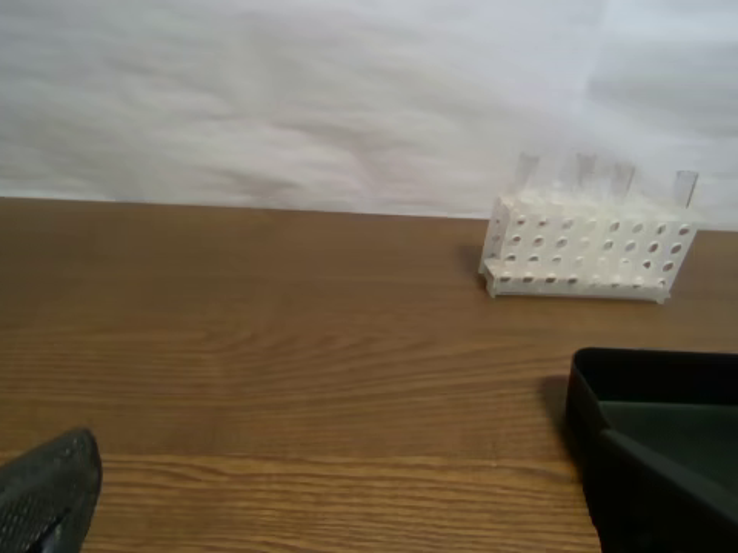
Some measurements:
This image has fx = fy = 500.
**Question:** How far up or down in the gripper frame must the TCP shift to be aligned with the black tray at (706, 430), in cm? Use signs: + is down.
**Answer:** 17.2

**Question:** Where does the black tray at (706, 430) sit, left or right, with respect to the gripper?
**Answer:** right

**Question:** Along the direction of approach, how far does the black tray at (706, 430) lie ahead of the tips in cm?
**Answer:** 20.3

